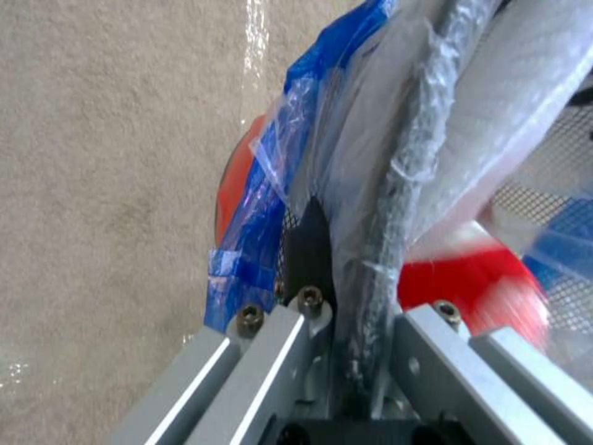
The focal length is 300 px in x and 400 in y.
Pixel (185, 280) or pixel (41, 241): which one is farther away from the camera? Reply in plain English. The more distant is pixel (185, 280).
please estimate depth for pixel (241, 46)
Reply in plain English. Approximately 18.4 inches.
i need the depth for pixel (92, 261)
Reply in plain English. The camera is 13.6 inches from pixel (92, 261).
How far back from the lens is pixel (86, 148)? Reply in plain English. Depth: 13.7 inches.
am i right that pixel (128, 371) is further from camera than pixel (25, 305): yes
